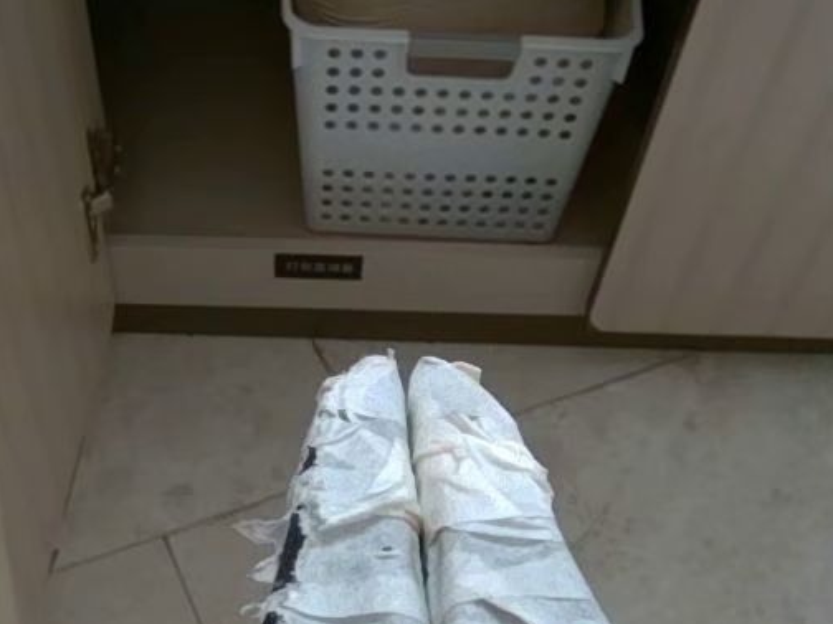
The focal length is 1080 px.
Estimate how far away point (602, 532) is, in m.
0.86
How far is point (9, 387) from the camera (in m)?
0.64
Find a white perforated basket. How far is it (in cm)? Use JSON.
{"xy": [448, 121], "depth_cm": 82.3}
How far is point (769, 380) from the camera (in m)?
0.95
